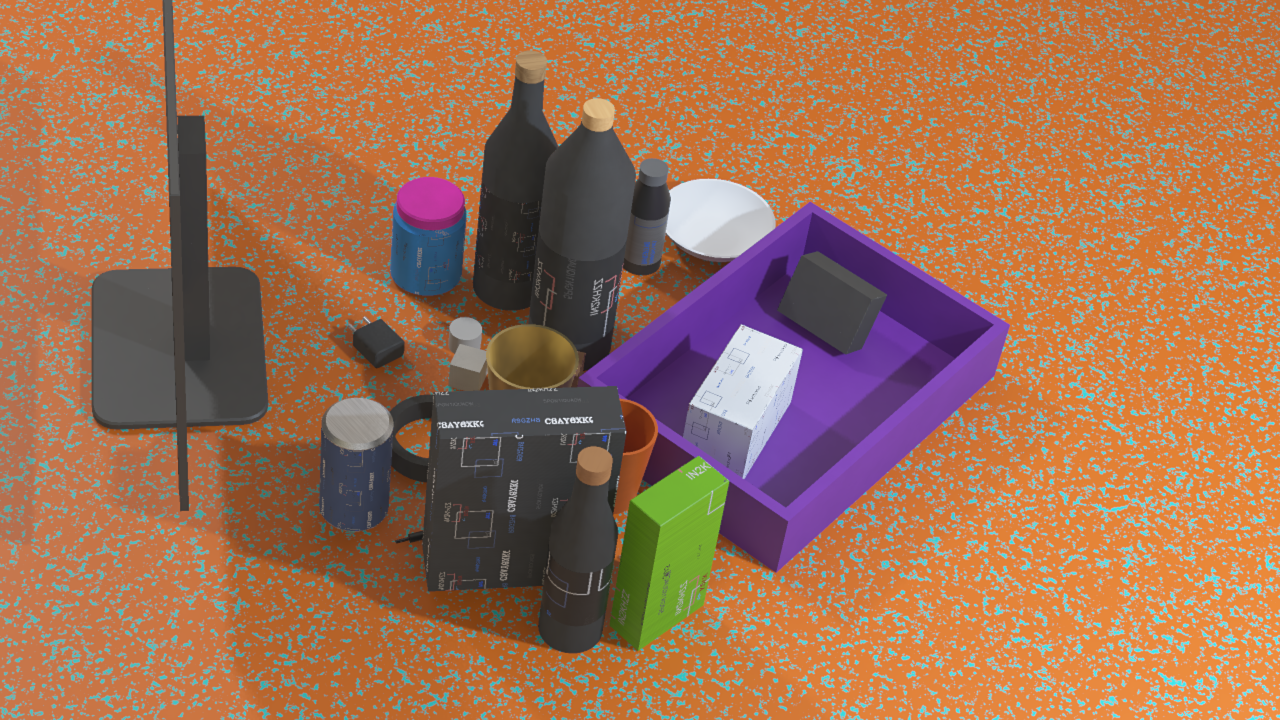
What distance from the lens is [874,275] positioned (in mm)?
2552

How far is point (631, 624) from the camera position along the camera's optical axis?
2.20 meters

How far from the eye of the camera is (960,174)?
2.76 metres

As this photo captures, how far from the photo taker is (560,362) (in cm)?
237.0

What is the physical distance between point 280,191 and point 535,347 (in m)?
0.41

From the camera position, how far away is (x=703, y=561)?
7.229ft

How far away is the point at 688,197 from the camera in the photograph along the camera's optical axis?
8.687 feet

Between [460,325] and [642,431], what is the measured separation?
25.7 centimetres

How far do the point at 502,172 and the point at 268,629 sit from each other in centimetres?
51.6

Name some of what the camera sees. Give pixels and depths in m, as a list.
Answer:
- bottle (513,192): 2.401 m
- box (743,399): 2.347 m

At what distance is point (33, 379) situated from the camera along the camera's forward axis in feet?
7.78

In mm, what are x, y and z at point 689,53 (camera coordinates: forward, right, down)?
(2859, 59, -364)

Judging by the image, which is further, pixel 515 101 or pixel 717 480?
pixel 515 101

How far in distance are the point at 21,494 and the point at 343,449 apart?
322mm

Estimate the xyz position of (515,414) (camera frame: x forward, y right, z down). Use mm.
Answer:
(2121, -110, 48)

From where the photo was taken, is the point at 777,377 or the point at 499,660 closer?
the point at 499,660

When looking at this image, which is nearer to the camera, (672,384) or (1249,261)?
(672,384)

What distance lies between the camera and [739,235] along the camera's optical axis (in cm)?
263.3
